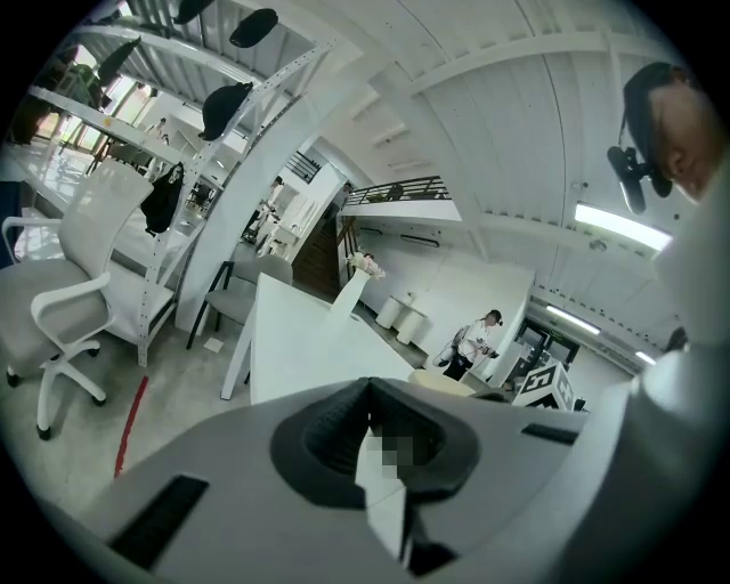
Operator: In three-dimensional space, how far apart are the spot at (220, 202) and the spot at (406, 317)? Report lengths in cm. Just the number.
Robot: 348.1
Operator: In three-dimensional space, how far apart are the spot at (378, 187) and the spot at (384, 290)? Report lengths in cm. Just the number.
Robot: 341.4
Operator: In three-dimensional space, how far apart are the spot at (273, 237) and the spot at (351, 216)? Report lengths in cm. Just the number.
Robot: 318.8
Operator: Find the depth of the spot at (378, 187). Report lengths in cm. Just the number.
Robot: 508.1
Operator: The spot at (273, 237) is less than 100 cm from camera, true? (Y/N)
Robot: N
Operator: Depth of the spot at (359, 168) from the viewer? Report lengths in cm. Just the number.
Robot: 552.3
